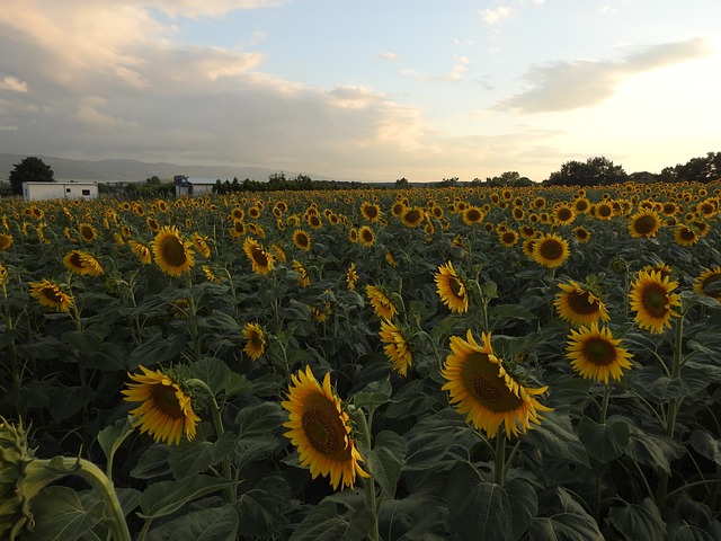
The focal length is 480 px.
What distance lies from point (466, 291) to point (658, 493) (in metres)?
1.51

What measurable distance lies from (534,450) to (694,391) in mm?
863

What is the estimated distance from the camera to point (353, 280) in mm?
5098

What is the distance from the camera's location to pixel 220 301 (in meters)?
4.38

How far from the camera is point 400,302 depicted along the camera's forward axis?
338 centimetres

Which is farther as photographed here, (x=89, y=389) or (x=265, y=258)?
(x=265, y=258)

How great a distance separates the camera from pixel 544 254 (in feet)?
18.1

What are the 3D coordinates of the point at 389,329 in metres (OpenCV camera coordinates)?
(0.16, 0.32, 2.60)

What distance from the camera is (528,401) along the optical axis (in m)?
1.44

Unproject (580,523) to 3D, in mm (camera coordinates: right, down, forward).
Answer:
(778, 893, 1678)

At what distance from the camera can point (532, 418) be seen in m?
1.55

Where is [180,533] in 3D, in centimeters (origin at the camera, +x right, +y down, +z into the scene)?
(-46, 68, 123)

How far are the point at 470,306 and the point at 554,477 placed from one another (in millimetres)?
1691

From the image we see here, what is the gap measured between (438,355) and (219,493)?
149 centimetres

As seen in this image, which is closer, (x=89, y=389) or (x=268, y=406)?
(x=268, y=406)

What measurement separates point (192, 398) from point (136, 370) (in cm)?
247

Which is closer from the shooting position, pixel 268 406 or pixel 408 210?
pixel 268 406

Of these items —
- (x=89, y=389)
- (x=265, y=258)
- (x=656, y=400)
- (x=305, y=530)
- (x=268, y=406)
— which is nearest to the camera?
(x=305, y=530)

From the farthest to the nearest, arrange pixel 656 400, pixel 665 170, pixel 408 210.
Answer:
pixel 665 170
pixel 408 210
pixel 656 400

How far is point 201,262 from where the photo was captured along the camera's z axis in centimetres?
453

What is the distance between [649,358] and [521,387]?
3.43 meters

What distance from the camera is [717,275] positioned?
12.1ft

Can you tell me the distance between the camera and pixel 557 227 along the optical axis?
9172 mm
